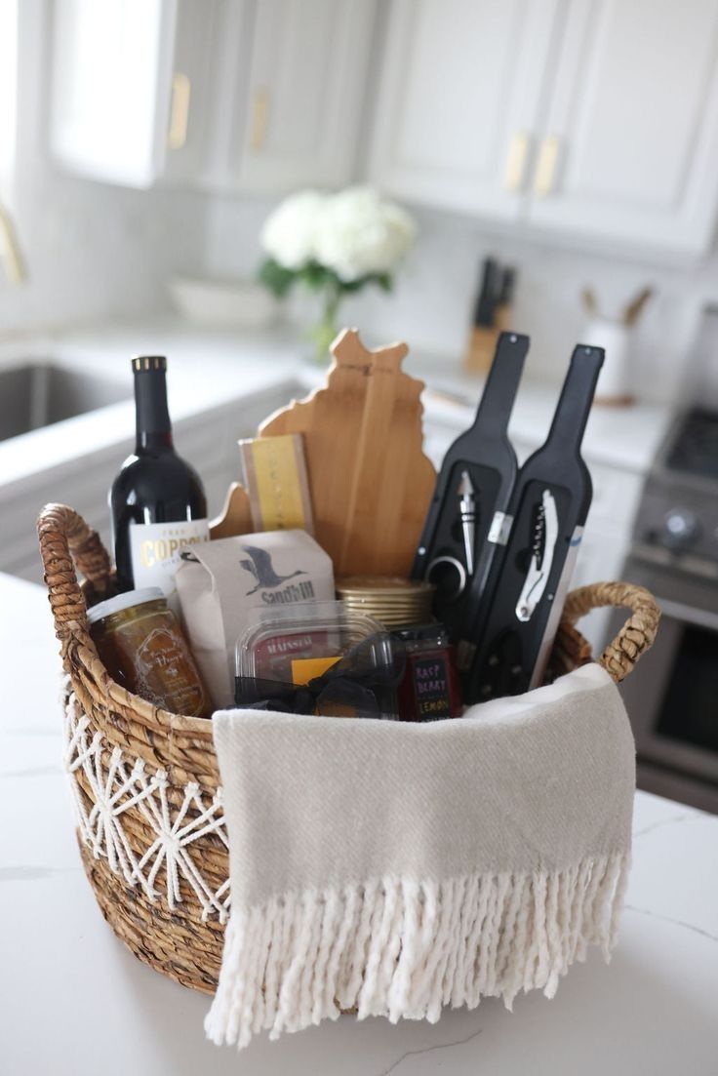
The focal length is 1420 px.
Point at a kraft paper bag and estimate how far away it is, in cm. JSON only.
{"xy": [242, 593], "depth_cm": 108.4}
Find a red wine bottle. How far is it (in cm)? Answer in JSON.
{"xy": [154, 493], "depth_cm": 116.5}
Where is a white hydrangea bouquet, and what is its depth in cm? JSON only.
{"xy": [333, 248], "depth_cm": 287.6}
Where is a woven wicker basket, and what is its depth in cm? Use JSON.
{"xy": [179, 767], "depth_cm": 92.6}
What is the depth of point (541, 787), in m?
0.947
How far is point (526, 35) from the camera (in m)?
2.767
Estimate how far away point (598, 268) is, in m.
3.254
